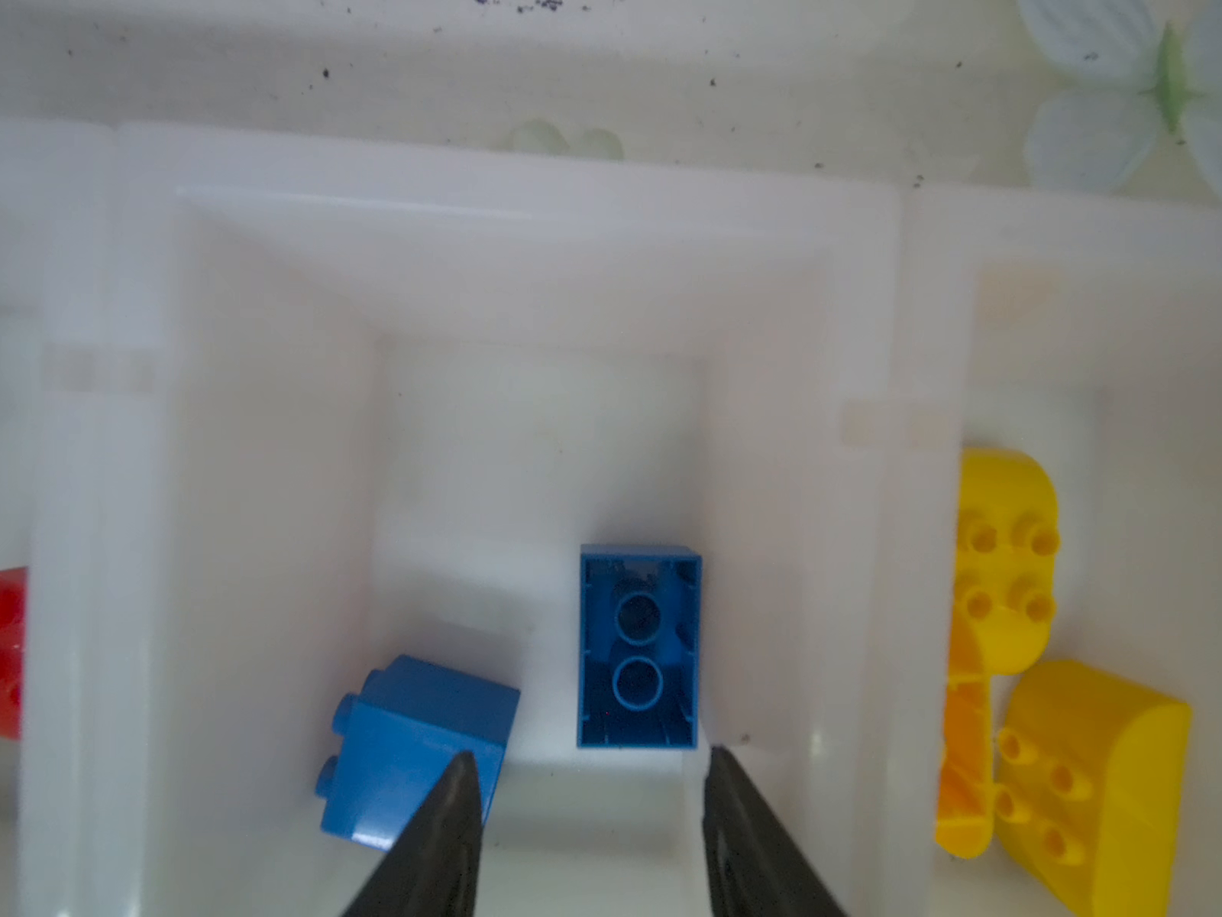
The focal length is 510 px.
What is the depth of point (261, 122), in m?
0.159
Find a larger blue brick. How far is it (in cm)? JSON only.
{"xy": [639, 581], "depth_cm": 13.4}
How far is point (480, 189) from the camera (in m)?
0.085
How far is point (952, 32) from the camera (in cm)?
16.5
